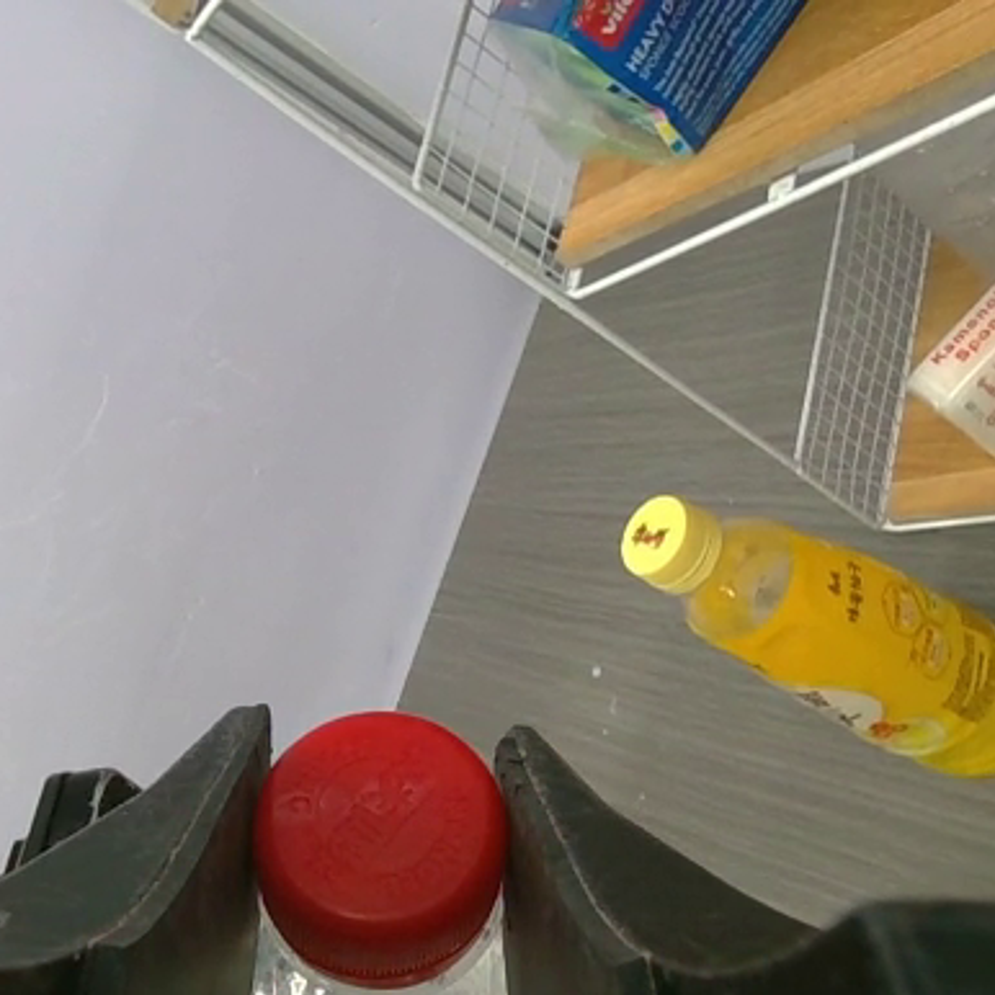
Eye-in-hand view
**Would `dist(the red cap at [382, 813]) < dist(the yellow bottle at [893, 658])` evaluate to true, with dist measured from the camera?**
yes

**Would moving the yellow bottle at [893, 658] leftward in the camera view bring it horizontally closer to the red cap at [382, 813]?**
yes

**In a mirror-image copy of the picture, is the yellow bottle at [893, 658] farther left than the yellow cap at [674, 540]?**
yes

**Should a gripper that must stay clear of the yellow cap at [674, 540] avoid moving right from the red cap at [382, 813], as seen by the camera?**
yes

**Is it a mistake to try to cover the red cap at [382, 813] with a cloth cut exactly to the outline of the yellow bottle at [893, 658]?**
no

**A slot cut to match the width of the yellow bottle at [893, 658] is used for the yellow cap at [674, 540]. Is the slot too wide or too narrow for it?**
too wide

